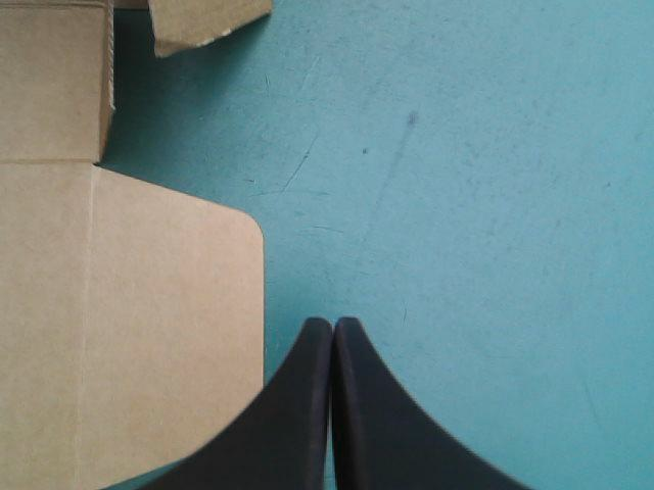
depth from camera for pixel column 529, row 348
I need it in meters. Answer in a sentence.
The camera is 0.305 m from pixel column 529, row 348.

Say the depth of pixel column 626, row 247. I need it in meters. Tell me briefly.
0.319 m or so.

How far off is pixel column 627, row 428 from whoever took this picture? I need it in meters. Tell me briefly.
About 0.303 m from the camera.

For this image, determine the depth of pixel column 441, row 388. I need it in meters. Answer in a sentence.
Pixel column 441, row 388 sits about 0.298 m away.

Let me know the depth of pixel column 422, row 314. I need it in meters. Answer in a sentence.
That's 0.303 m.

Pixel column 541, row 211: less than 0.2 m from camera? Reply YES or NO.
NO.

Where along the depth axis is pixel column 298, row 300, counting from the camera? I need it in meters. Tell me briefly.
0.298 m or so.

